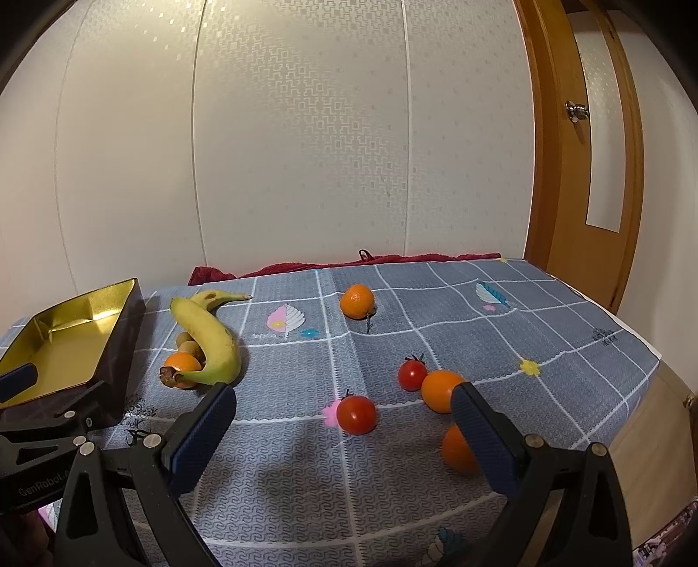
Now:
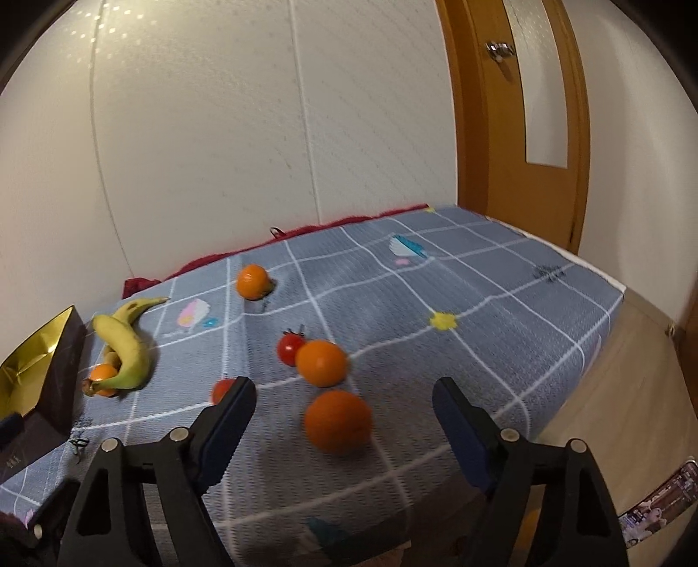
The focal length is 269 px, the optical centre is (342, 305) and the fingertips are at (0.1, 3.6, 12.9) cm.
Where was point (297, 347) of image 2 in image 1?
[423, 374]
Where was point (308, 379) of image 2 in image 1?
[428, 404]
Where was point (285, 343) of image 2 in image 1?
[409, 368]
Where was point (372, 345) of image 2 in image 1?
[478, 380]
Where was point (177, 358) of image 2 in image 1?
[273, 363]
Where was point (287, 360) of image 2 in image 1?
[408, 385]
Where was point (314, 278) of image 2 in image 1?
[412, 308]
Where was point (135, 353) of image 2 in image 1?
[227, 349]
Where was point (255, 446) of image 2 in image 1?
[385, 463]
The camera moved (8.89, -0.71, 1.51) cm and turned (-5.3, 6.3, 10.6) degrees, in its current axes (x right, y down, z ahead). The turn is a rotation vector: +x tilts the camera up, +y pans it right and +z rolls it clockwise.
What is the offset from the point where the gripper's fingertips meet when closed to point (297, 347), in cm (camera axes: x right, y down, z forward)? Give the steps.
Match in image 1: (423, 374)
Lens distortion: small
With the camera's turn undone = (423, 374) rotated by (5.3, -6.3, -10.6) degrees = (399, 334)
Parallax in x = 399 - 297 = 102 px
Pixels from centre = 399 - 342 = 57 px
Depth = (focal length * move right - pixels from centre * move ahead) / parallax = (269 * 8.89 - 57 * 1.51) / 102 = (2391.41 - 86.07) / 102 = 2305.34 / 102 = 22.6 cm
Right of the camera = (x - centre x) * depth / focal length = (297 - 342) * 22.6 / 269 = -3.8 cm
Down from the camera = (y - centre y) * depth / focal length = (347 - 305) * 22.6 / 269 = 3.5 cm
Offset = (right, down, depth) - fingertips = (-3.8, 3.5, 22.6) - (0.1, 3.6, 12.9) = (-3.9, -0.1, 9.7) cm
If I closed now, would that point be between the fingertips? no
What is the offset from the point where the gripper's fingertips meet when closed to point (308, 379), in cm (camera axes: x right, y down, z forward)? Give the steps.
Match in image 1: (428, 404)
Lens distortion: too large to triangulate
Depth by eye ~ 19.5 cm
Right of the camera ~ -2.6 cm
Down from the camera ~ 5.5 cm
Offset = (right, down, depth) - fingertips = (-2.6, 5.5, 19.5) - (0.1, 3.6, 12.9) = (-2.7, 1.9, 6.6) cm
If I closed now, would that point be between the fingertips? no
